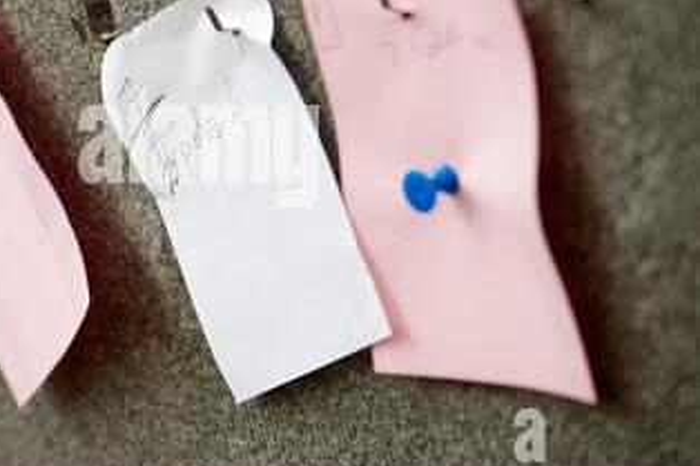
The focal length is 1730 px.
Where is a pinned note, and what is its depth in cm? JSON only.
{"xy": [244, 188], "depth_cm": 45.5}
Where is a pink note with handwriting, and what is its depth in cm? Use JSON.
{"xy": [491, 146], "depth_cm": 40.7}
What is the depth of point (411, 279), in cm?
43.3
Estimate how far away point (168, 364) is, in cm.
49.4
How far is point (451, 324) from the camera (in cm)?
42.7
